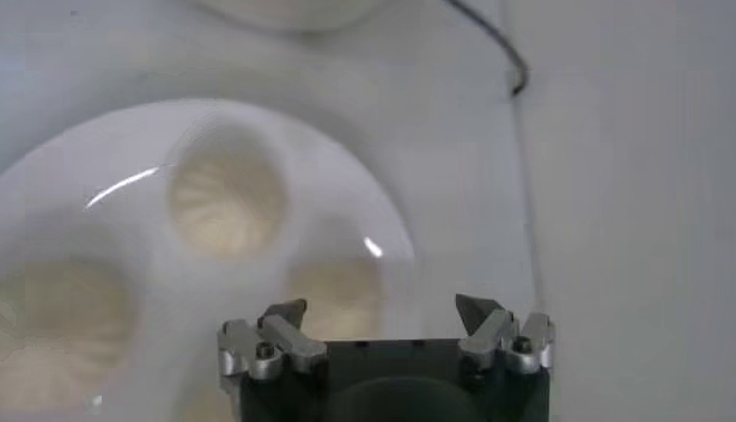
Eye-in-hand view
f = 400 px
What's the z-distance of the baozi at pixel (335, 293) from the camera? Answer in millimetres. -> 329 millimetres
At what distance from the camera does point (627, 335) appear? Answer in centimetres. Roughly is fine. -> 36 centimetres
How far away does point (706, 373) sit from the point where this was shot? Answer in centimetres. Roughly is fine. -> 31 centimetres
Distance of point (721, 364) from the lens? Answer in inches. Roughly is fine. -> 12 inches
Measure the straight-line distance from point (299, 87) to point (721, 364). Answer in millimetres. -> 416 millimetres
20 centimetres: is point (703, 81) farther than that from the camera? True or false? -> true
